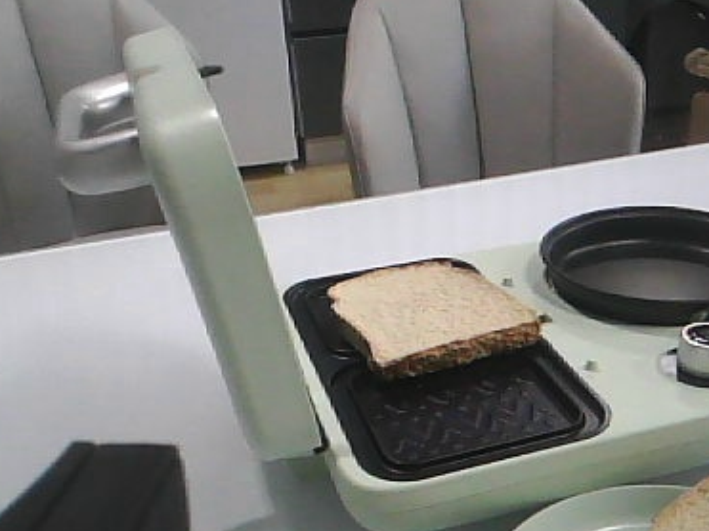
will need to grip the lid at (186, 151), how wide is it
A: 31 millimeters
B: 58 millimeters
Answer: A: 31 millimeters
